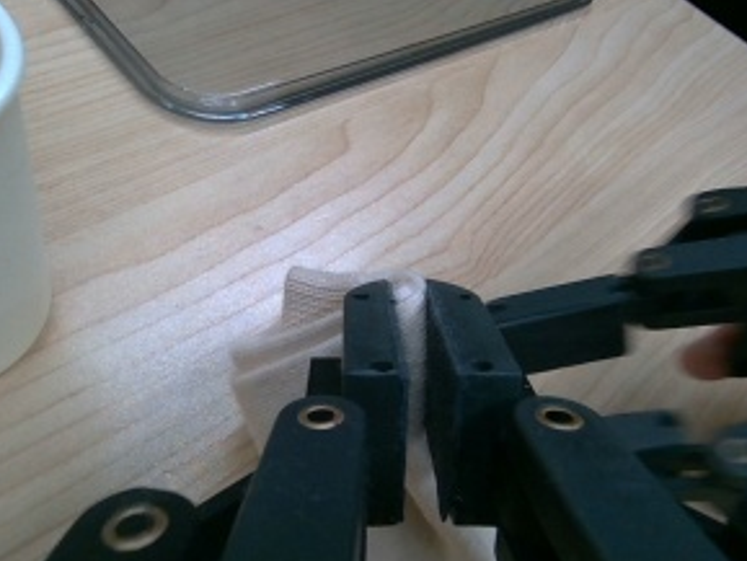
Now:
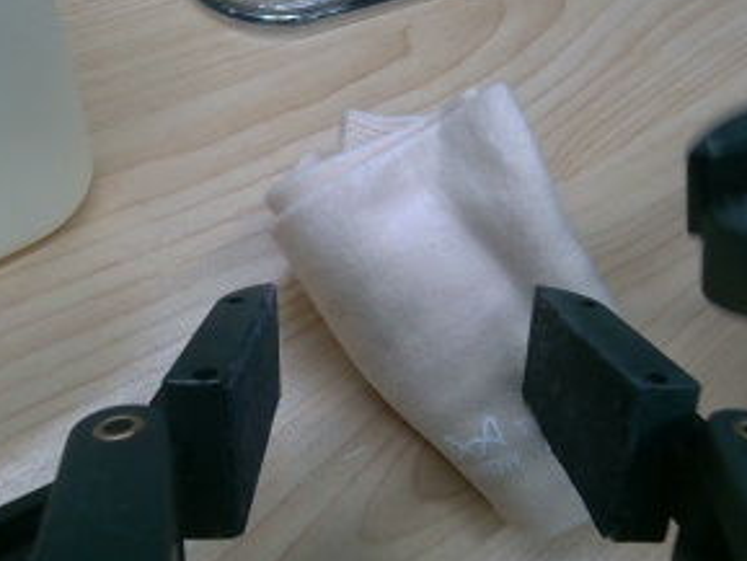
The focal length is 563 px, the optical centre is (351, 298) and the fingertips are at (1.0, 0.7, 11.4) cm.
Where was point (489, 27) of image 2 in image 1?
[420, 120]
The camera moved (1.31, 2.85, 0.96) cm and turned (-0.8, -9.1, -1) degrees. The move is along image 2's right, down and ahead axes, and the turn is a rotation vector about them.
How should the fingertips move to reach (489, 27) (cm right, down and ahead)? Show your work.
In image 1: (420, 120)
Lens distortion: small
Corrected for the turn = (420, 120) rotated by (0.8, 9.1, 1) degrees = (517, 107)
Disparity in y = 107 - 27 = 80 px
Pixels from centre = 107 - 298 = -191 px
Depth = (focal length × move down - pixels from centre × move ahead) / disparity = (563 × 2.85 - (-191) × 0.96) / 80 = (1604.55 - (-183.36)) / 80 = 1787.91 / 80 = 22.3 cm
Right of the camera = (x - centre x) × depth / focal length = (489 - 351) × 22.3 / 563 = 5.5 cm
Down from the camera = (y - centre y) × depth / focal length = (27 - 298) × 22.3 / 563 = -10.7 cm
From the fingertips = (right, down, depth) - fingertips = (5.5, -10.7, 22.3) - (1.0, 0.7, 11.4) = (4.5, -11.4, 10.9) cm
Would the fingertips close on that exact spot? no
